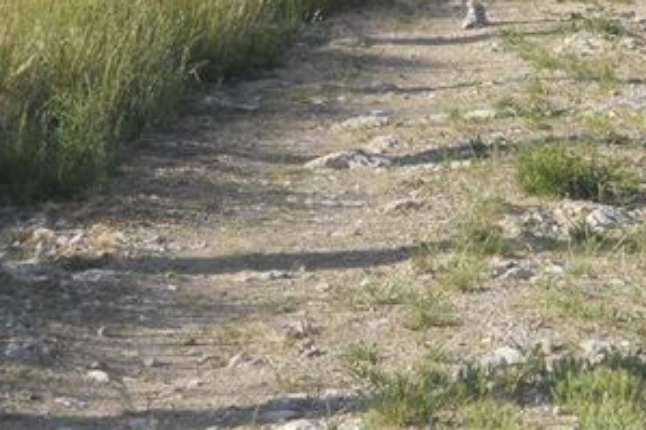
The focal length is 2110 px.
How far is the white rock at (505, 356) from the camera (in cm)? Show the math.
Edges: (479, 363), (526, 357)
True span: about 13.9 cm
Span in the image = sqrt((526 - 479)^2 + (363 - 357)^2) = 47 px
Distance from the camera = focal length * true span / span in the image = 2110 * 13.9 / 47 = 624.0 cm
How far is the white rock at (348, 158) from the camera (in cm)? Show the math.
Edges: (307, 162), (390, 160)
True span: about 35.0 cm
Span in the image = sqrt((390 - 307)^2 + (162 - 160)^2) = 83 px
Distance from the camera = focal length * true span / span in the image = 2110 * 35.0 / 83 = 889.8 cm
